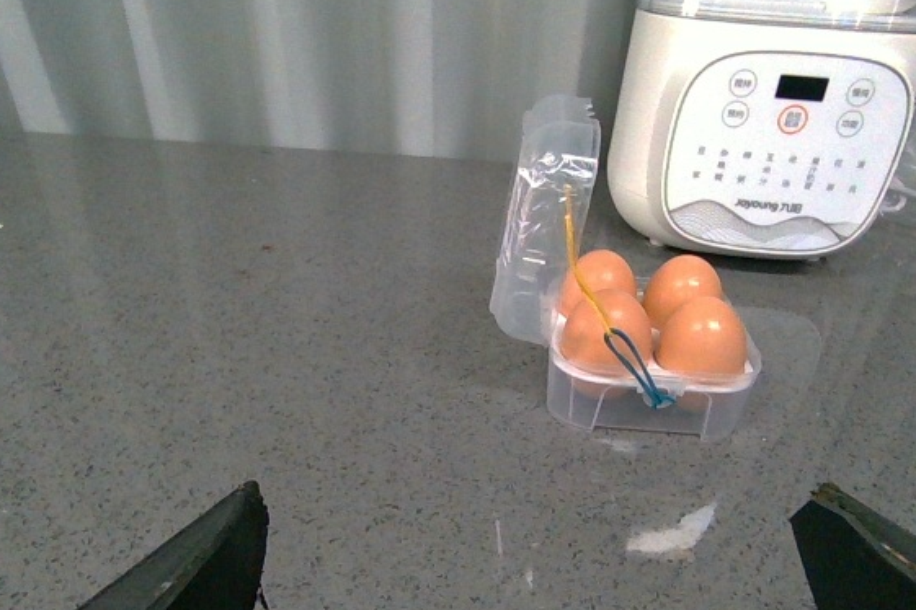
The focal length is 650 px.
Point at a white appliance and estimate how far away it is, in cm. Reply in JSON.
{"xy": [773, 82], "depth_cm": 41.2}
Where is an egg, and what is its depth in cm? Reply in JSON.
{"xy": [686, 278], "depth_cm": 33.4}
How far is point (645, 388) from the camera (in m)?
0.29
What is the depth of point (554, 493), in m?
0.28
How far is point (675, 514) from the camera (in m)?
0.27
